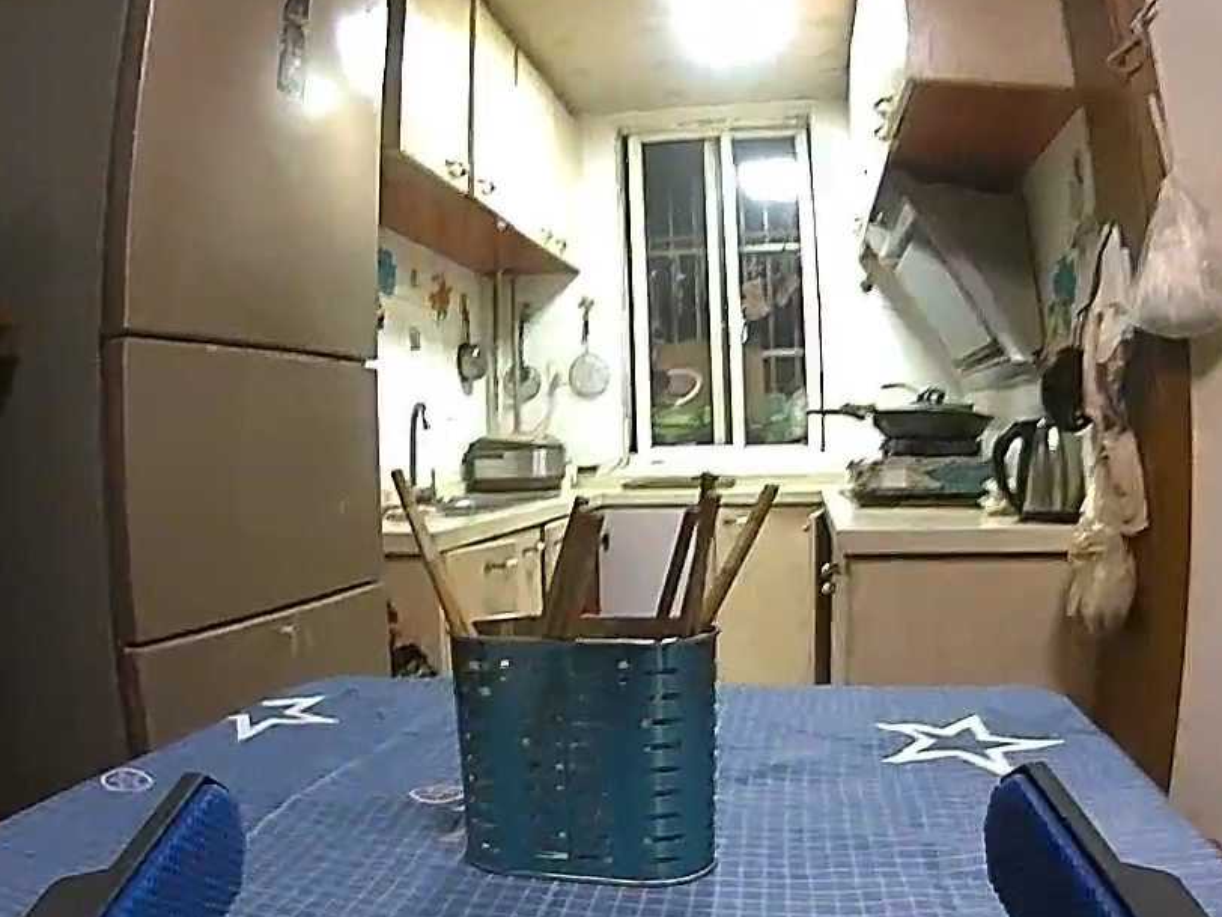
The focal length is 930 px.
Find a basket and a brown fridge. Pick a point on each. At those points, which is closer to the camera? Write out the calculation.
Basket: pixel (584, 738), depth ≈ 47.8 cm
Brown fridge: pixel (149, 127), depth ≈ 91.1 cm
Depths: 47.8 < 91.1
Closer: basket
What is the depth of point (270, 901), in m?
0.446
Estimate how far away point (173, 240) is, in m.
0.968
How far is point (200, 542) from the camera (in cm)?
102.9
